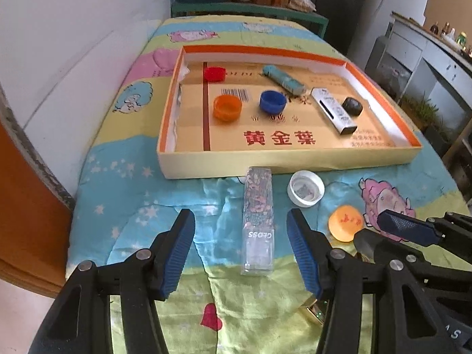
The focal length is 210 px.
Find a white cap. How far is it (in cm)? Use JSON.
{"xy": [306, 187], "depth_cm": 16.9}
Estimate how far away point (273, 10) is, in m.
0.831
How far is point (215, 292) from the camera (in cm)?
11.5
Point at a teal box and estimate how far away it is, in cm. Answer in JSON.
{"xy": [284, 79], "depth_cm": 26.5}
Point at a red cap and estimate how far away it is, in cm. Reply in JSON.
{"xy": [215, 74], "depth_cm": 25.7}
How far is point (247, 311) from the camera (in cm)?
10.8
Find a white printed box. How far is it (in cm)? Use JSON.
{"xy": [334, 110], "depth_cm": 23.7}
